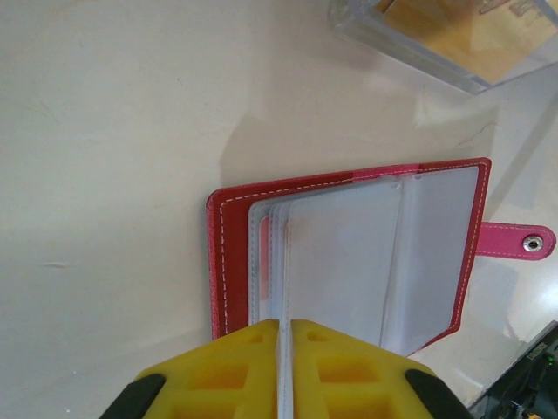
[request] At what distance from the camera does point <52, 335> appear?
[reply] Looking through the camera, point <52, 335> is about 8.2 centimeters away.
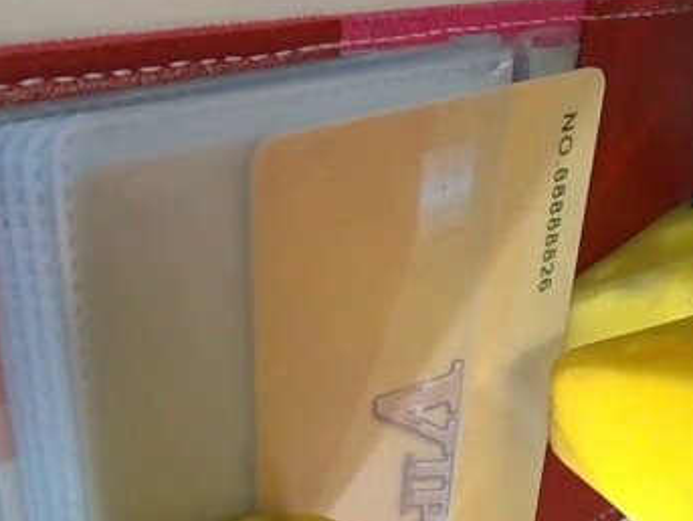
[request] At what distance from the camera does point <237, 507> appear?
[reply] Looking through the camera, point <237, 507> is about 8.6 centimeters away.
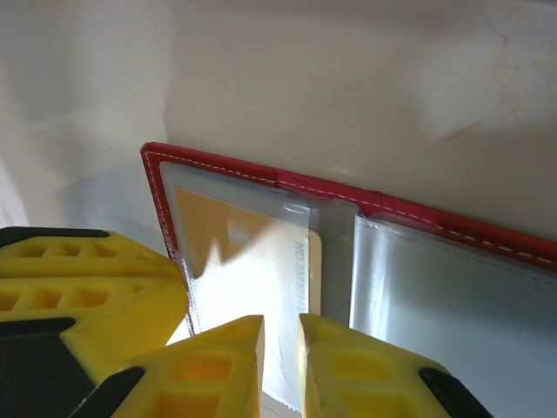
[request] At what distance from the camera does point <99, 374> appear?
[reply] Looking through the camera, point <99, 374> is about 9.6 centimeters away.
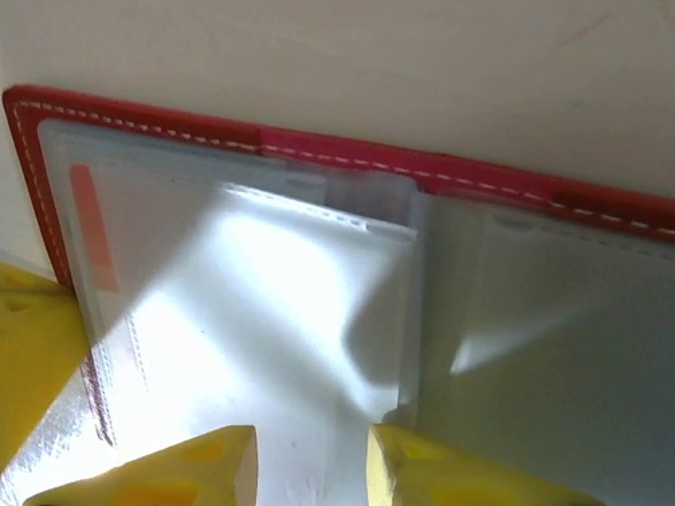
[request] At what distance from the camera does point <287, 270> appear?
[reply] Looking through the camera, point <287, 270> is about 9.0 centimeters away.
